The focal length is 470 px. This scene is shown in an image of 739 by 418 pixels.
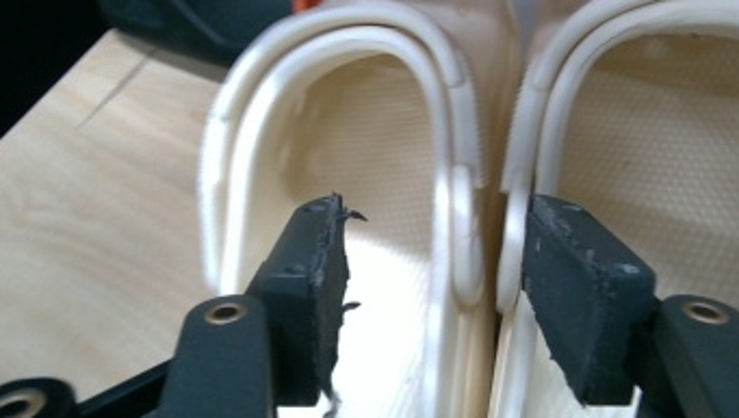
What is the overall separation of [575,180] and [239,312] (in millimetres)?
135

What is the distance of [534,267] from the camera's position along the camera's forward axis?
94 mm

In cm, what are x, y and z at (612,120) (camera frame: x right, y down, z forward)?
(9.1, -3.3, 17.0)

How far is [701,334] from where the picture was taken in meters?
0.06

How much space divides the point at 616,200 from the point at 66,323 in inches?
11.00

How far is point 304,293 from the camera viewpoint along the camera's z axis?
0.07 metres

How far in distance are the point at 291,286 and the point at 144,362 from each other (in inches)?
7.81

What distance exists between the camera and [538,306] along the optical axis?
0.09 m

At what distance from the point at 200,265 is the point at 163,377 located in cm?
19.2

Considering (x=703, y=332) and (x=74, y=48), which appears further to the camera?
(x=74, y=48)

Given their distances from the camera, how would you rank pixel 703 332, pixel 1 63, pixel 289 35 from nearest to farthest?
pixel 703 332 < pixel 289 35 < pixel 1 63

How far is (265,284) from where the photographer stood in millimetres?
75

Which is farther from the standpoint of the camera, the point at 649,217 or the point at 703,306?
the point at 649,217

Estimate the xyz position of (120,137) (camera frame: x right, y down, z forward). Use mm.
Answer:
(-172, -50, 335)

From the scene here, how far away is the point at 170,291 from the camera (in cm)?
25.2

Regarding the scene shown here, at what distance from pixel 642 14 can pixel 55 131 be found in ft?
1.30

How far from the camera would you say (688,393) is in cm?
5.8

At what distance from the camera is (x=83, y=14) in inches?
17.16

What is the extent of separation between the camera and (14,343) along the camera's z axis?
0.27 m

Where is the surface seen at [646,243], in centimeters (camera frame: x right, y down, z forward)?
(9.1, 1.1, 14.9)

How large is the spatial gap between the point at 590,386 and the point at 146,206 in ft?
0.91

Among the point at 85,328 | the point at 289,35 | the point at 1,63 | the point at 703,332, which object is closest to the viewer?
the point at 703,332

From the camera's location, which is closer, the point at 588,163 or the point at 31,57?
the point at 588,163
